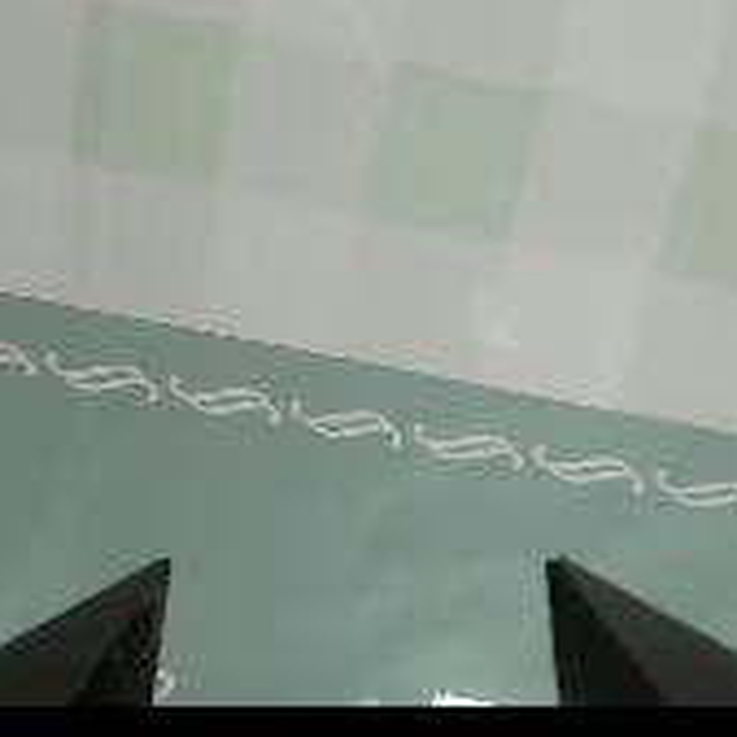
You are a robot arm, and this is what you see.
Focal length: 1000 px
depth to the spot at x=364, y=276: 10.8 inches
the spot at x=425, y=412 z-depth: 11.2 inches
lens-to-spot at x=41, y=425 distance: 11.4 inches
